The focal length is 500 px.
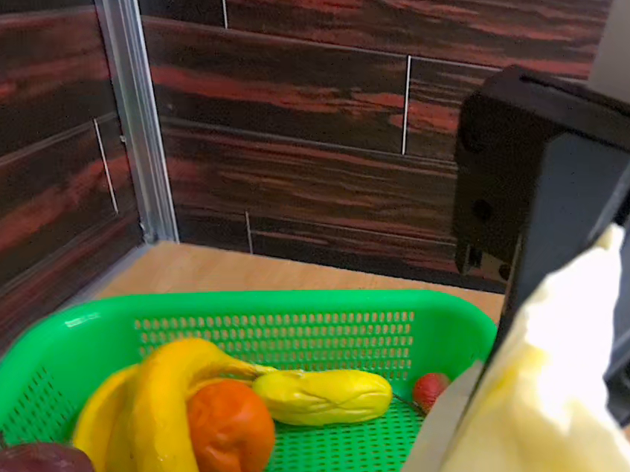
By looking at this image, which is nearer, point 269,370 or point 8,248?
point 269,370

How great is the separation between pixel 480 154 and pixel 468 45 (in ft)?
1.71

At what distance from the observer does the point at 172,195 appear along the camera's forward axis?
0.81 m

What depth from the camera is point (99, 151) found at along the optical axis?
28.25 inches

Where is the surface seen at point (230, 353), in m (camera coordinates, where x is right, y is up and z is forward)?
(-0.072, -0.101, 0.469)

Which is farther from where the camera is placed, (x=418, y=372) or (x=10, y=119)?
(x=10, y=119)

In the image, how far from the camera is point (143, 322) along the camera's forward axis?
18.16 inches

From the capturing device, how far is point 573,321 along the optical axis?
0.07m

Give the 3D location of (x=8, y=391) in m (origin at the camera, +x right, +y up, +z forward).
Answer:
(-0.198, -0.101, 0.379)

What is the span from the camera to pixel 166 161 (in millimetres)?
790

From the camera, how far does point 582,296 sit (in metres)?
0.07

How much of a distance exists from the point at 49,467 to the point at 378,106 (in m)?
0.50

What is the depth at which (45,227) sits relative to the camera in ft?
2.11

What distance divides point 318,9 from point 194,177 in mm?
282

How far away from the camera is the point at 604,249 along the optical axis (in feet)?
0.27

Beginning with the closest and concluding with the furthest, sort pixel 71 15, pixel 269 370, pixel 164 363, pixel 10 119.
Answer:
pixel 164 363
pixel 269 370
pixel 10 119
pixel 71 15

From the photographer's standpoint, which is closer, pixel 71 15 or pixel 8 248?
pixel 8 248

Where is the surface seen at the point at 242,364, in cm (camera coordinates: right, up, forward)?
(-5.8, -10.5, 44.2)

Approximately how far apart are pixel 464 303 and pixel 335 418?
0.15m

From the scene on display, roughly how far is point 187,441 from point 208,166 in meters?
0.49

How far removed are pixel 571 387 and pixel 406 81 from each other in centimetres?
61.0

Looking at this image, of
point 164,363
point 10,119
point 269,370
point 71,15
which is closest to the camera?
point 164,363

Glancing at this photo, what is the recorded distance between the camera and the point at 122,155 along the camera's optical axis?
76.0 centimetres
